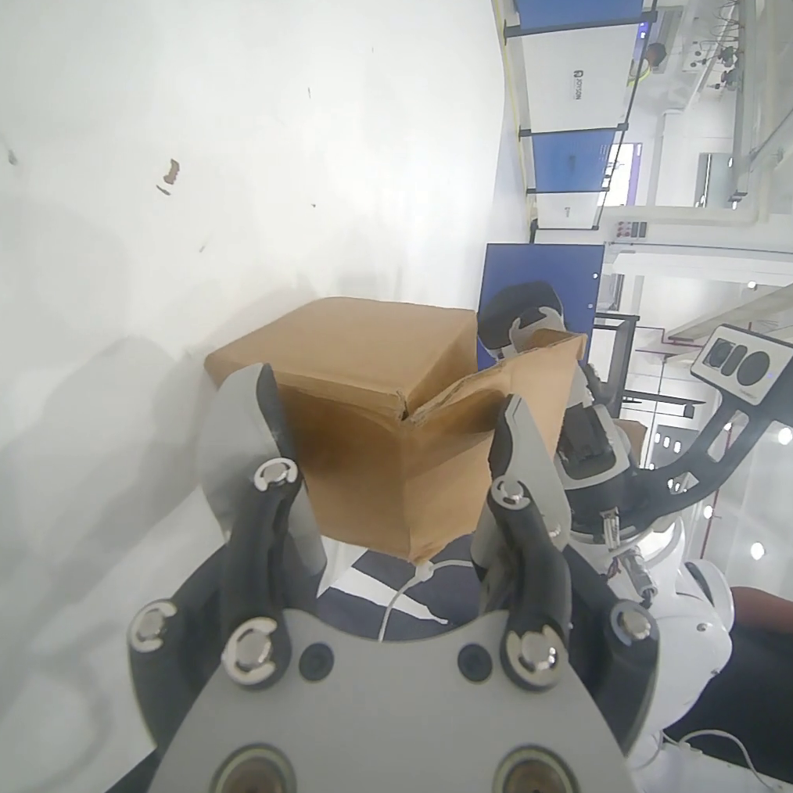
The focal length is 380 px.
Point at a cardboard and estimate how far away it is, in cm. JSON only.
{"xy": [392, 410], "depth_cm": 11.0}
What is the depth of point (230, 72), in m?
0.126
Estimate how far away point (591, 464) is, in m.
0.196
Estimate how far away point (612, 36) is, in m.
2.771
